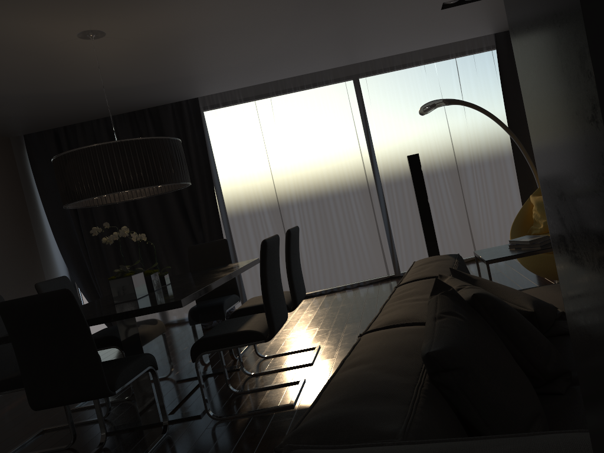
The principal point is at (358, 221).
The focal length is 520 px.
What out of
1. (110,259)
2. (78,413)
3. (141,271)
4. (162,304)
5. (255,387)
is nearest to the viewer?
(162,304)

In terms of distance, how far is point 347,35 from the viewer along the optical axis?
4.62 m

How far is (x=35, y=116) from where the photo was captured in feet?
16.6

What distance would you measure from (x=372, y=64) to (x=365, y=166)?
3.98 feet

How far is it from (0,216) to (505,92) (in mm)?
5487

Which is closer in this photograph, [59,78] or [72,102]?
[59,78]

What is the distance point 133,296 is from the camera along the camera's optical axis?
3153 mm

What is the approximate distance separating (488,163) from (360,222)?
1.69 metres

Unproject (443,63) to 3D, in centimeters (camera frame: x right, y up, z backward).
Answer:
(101, 188, -618)

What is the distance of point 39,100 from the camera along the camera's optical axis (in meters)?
4.57

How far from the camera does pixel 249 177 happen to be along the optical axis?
6.20 meters

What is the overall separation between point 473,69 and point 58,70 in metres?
4.32

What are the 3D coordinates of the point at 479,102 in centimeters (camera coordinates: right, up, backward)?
(143, 141, -618)

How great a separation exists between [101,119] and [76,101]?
41.3 inches

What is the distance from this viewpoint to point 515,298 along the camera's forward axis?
73.8 inches

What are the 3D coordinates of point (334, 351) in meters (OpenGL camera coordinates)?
(-0.19, -0.96, -3.85)

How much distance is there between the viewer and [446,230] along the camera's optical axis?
20.5 feet

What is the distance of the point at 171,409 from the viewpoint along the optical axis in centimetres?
328

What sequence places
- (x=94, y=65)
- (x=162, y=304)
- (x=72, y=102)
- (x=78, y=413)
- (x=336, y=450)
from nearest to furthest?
(x=336, y=450) < (x=162, y=304) < (x=78, y=413) < (x=94, y=65) < (x=72, y=102)

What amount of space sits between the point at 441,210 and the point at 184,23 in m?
3.68

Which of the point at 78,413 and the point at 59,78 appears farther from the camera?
the point at 59,78

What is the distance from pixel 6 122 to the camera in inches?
198
